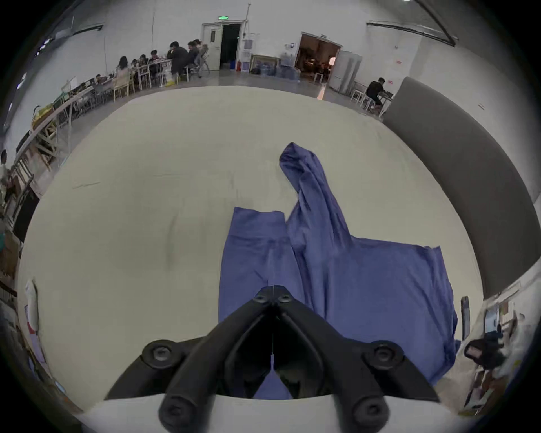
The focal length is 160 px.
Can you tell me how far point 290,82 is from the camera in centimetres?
384.3

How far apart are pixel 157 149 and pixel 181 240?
0.915 feet

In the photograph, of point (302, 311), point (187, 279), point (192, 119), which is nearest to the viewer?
point (302, 311)

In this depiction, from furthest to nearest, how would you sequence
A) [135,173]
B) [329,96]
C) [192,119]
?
[329,96], [192,119], [135,173]

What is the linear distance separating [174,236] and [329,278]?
235mm

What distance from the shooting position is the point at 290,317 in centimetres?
7.3

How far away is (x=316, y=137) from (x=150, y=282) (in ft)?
1.773

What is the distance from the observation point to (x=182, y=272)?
0.185 m

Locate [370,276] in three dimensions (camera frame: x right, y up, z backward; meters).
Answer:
(0.164, -0.099, -0.221)

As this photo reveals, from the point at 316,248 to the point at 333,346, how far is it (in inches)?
6.90

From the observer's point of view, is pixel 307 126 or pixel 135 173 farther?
pixel 307 126

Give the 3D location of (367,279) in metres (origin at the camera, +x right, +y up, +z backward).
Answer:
(0.157, -0.102, -0.218)

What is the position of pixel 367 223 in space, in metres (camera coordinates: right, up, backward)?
(0.196, -0.013, -0.287)

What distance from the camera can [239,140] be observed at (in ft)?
1.226

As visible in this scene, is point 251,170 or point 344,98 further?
point 344,98

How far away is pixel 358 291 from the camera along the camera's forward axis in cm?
20.5

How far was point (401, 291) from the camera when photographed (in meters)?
0.209

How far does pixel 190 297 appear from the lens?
0.557 feet

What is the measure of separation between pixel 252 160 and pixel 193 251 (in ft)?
0.736

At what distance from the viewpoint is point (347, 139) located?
0.504 m

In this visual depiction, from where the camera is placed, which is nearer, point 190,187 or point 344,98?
point 190,187

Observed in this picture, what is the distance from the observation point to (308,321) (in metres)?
0.068
